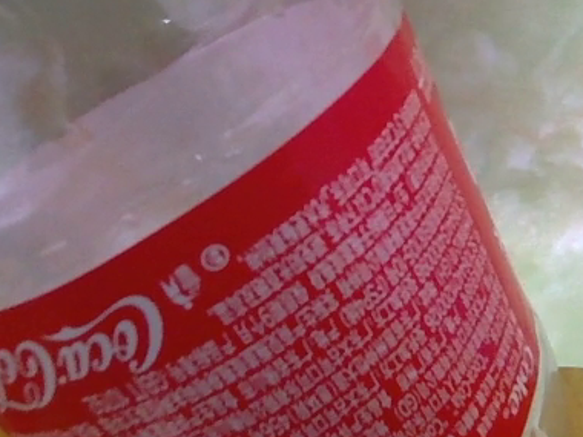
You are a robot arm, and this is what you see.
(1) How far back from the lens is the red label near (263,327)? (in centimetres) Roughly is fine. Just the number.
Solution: 5
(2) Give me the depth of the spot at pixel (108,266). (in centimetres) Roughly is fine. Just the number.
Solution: 5
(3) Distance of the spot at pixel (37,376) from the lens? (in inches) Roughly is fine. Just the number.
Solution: 2
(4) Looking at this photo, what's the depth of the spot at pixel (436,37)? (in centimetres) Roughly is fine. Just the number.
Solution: 11
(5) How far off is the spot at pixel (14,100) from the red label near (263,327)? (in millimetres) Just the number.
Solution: 69
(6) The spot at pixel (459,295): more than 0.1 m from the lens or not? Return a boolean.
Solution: False
